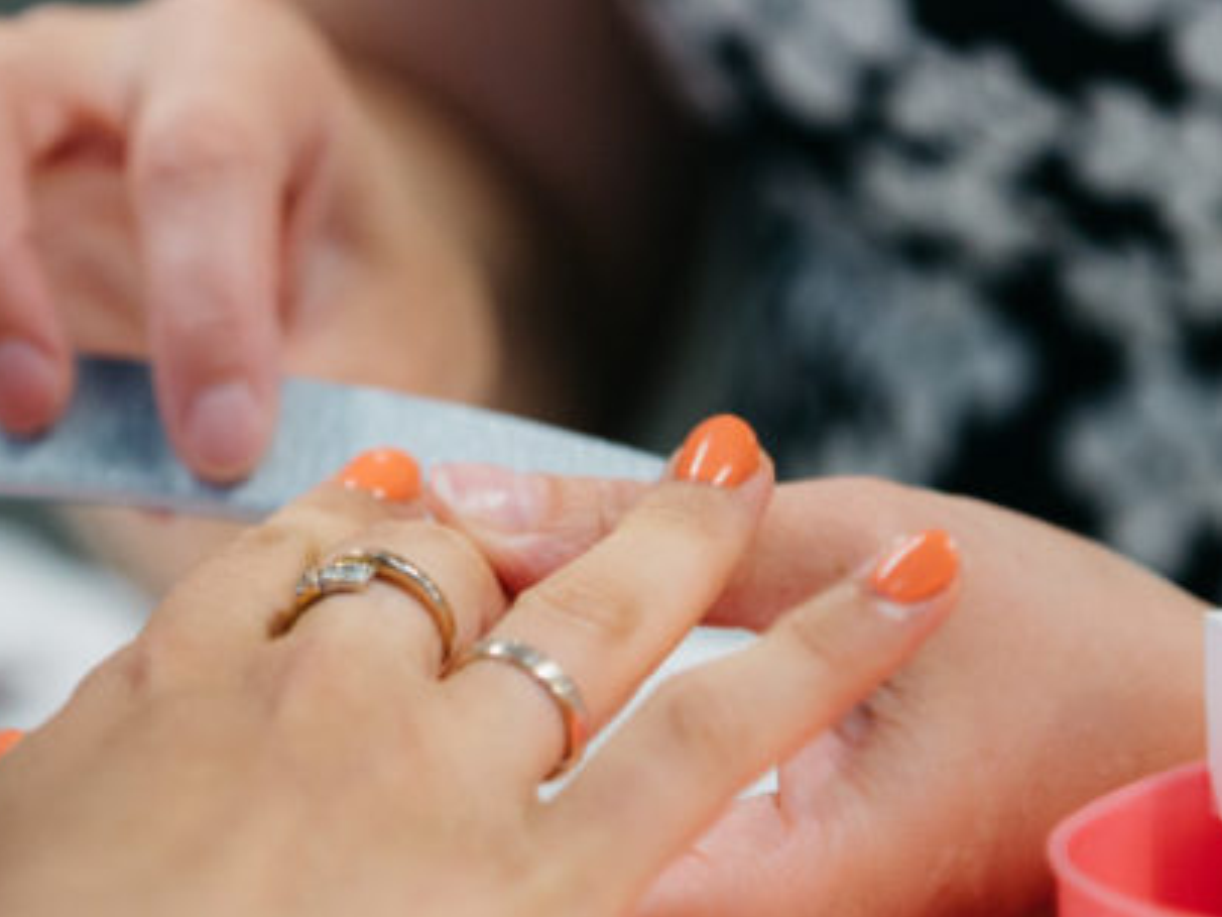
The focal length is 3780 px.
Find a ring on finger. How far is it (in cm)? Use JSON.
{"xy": [367, 576], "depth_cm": 42.4}
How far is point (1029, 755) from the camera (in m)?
0.46
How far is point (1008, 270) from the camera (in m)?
0.69
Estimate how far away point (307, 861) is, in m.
0.38
